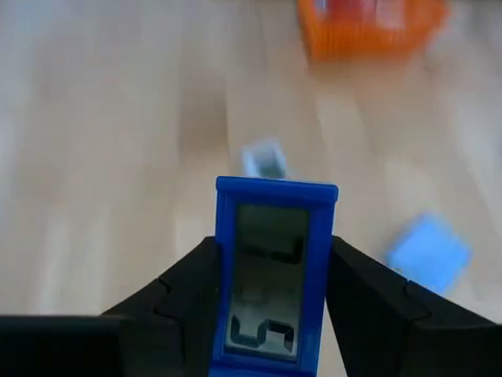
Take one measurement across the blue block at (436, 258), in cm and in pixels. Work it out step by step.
Actual size ≈ 4.6 cm
Opposite edges: (404, 236), (459, 274)
Apparent size = √((459 - 404)² + (274 - 236)²) = 67 px
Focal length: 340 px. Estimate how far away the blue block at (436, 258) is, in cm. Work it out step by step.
Distance from the camera = focal length · actual size / apparent size = 340 · 4.6 / 67 = 23.3 cm
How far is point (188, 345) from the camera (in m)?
0.063
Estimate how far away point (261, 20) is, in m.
0.417
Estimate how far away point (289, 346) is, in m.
0.095
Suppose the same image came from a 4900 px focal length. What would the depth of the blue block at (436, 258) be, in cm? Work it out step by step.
Distance from the camera = focal length · actual size / apparent size = 4900 · 4.6 / 67 = 336.4 cm
